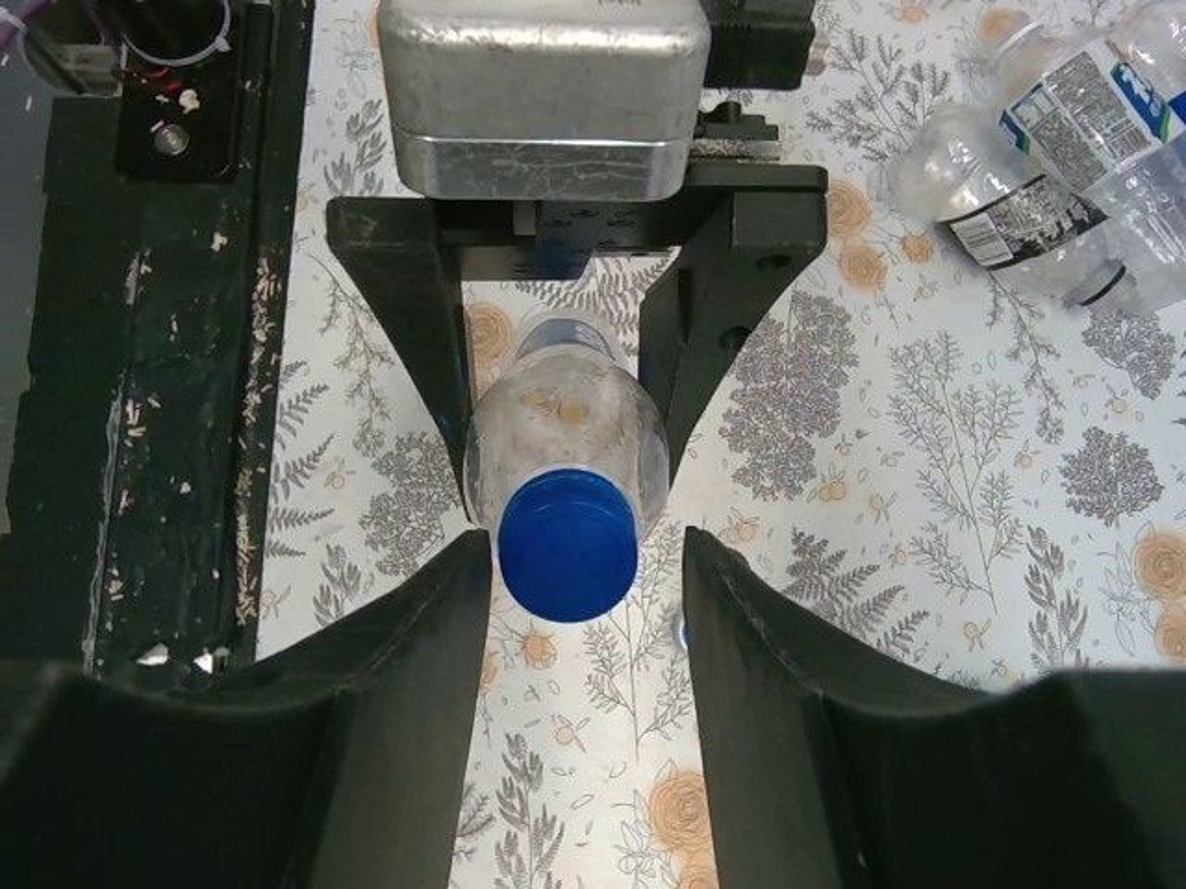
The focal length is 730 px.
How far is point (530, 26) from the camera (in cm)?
8.6
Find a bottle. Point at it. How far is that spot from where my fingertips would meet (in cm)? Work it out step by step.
Where the fingertips would meet: at (586, 546), depth ≈ 14.9 cm
Bottle: at (566, 449), depth ≈ 17.8 cm
Forward = object depth - fingertip depth = 17.8 - 14.9 = 2.9 cm
Right of the fingertips ≈ -0.5 cm
Down from the fingertips ≈ -2.0 cm
Distance = sqrt(forward^2 + right^2 + down^2) = sqrt(2.9^2 + (-0.5)^2 + (-2.0)^2) = 3.6 cm
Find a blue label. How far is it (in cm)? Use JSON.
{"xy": [1138, 91], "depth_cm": 40.4}
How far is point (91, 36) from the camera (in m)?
0.460
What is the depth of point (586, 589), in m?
0.154
